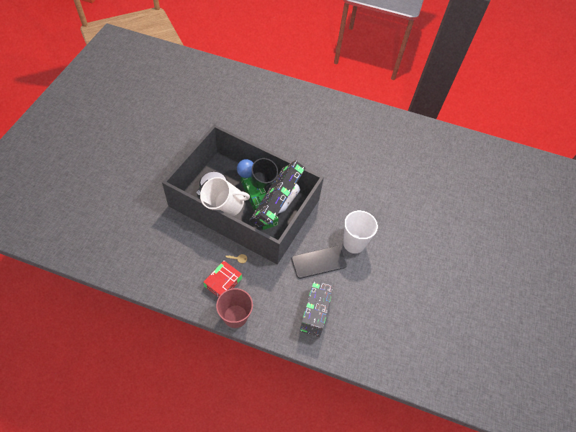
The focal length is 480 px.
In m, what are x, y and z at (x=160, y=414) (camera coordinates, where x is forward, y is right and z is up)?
(1.924, -0.511, -0.793)

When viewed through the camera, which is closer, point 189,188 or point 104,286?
point 104,286

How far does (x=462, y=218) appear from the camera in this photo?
1493 millimetres

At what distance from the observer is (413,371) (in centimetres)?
123.1

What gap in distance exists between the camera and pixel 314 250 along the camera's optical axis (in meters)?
1.401

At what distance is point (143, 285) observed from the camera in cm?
131.0

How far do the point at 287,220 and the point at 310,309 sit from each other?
1.051 ft

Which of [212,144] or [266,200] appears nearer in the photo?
[266,200]

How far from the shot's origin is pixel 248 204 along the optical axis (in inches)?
57.83

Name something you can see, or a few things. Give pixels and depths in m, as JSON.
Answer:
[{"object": "phone", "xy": [319, 262], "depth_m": 1.371}, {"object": "cup", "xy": [235, 307], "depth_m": 1.289}, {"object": "box", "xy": [277, 194], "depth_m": 1.276}]

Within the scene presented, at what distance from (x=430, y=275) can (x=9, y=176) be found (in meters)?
1.299

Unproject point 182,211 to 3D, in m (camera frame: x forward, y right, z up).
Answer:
(1.425, -0.312, 0.014)

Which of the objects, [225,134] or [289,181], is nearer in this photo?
[289,181]

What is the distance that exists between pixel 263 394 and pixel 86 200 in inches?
42.57

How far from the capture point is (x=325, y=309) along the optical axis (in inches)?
48.39

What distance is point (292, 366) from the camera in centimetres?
205.6

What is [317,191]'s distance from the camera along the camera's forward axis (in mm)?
1405

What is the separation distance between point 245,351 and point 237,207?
3.106 feet
